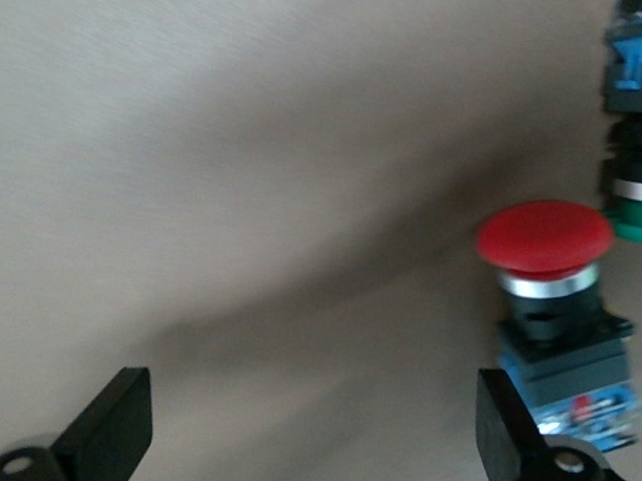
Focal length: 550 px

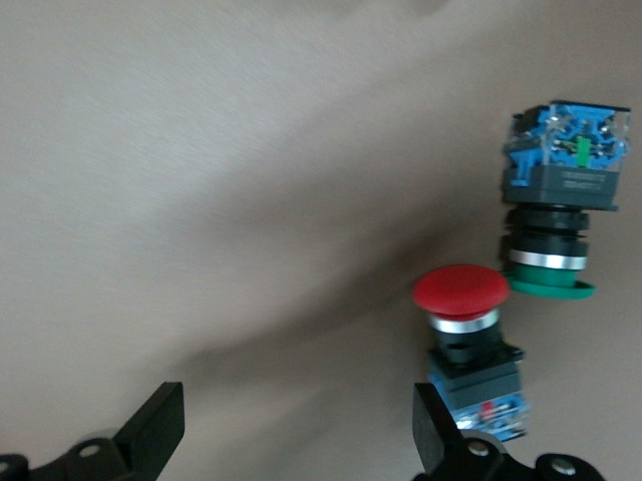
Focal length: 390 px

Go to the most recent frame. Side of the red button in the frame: right.
